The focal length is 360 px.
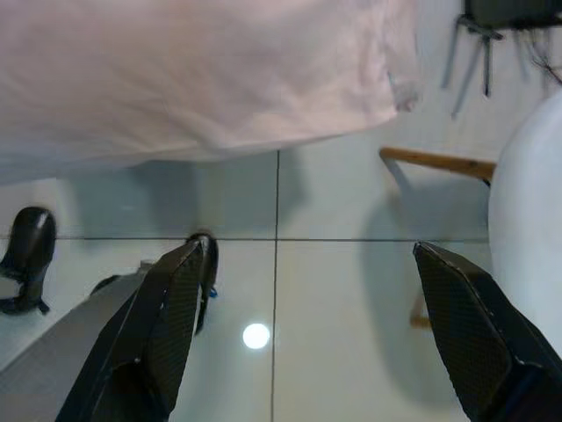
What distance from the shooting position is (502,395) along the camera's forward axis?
69 mm

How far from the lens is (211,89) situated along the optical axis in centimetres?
21.5

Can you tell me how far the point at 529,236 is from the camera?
347mm

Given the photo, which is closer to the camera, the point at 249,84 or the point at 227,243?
the point at 249,84

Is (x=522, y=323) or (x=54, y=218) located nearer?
(x=522, y=323)

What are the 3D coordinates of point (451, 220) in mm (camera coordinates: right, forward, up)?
(377, 785, -26)

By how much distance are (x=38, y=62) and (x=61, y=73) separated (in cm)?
1.1

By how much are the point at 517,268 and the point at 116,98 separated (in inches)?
14.97

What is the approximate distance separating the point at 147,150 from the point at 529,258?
359 mm

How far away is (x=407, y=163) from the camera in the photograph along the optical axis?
67.8 cm

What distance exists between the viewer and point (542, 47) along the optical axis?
2.562ft

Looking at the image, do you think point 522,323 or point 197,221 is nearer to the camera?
point 522,323

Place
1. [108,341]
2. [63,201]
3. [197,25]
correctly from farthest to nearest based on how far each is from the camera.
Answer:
1. [63,201]
2. [197,25]
3. [108,341]

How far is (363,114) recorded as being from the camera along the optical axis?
25.4cm

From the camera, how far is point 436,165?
609 millimetres

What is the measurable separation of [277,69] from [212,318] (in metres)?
0.58

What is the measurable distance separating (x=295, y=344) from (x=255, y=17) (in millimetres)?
657

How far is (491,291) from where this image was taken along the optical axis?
81 millimetres

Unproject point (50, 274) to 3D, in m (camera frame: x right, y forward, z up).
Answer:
(-0.421, 0.650, -0.121)

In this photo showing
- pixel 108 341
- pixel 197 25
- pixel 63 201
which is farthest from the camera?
pixel 63 201

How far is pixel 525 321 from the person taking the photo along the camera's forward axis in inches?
2.94

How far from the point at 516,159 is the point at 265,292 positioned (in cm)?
48.8

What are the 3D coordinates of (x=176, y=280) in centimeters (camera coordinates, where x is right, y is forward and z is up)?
(-2.5, 8.6, -1.7)
